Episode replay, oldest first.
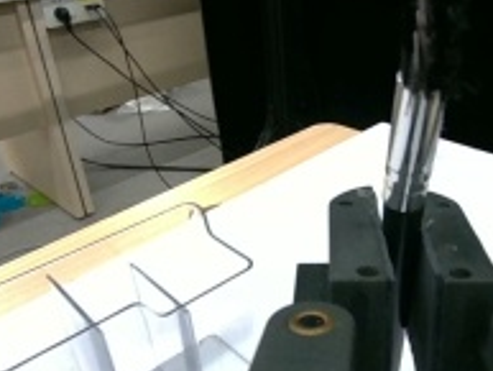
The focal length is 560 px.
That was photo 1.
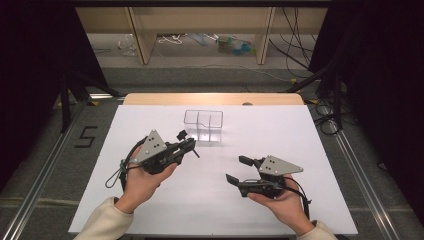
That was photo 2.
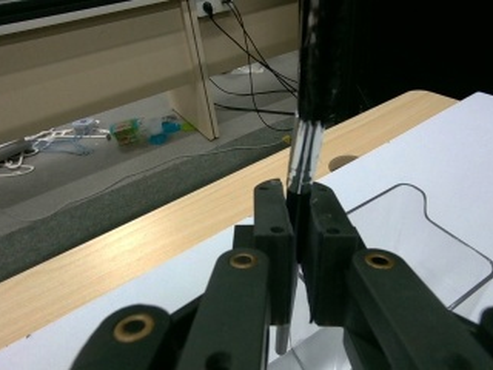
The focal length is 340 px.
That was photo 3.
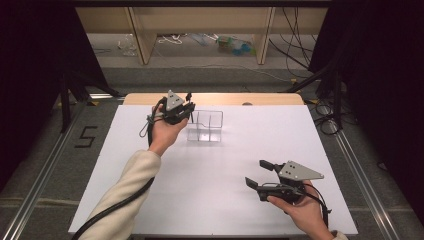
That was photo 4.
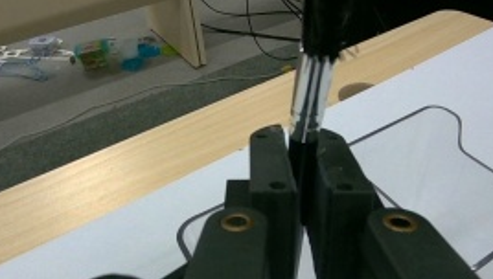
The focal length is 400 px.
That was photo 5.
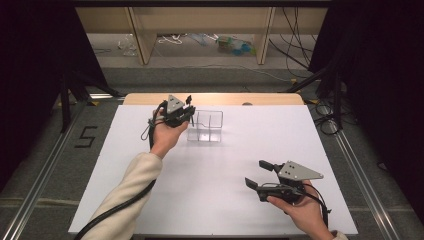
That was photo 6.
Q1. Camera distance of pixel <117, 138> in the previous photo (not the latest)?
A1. 4.8 feet.

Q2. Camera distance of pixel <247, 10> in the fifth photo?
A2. 7.0 feet.

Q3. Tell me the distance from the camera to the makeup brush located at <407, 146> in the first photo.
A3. 0.3 feet.

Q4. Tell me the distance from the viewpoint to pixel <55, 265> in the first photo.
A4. 1.0 feet.

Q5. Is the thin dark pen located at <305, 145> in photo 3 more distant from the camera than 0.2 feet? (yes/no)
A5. Yes.

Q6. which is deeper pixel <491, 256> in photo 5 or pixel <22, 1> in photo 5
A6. Pixel <22, 1> in photo 5.

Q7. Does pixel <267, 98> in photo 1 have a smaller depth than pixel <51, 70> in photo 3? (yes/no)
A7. No.

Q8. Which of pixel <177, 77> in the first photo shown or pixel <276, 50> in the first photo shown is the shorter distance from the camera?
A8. Pixel <276, 50> in the first photo shown.

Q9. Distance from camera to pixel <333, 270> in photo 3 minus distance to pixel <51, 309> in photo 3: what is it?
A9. -0.7 feet.

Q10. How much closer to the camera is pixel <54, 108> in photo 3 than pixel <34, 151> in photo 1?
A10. 1.9 feet.

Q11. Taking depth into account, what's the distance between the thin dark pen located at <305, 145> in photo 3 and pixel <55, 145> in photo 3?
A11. 7.2 feet.

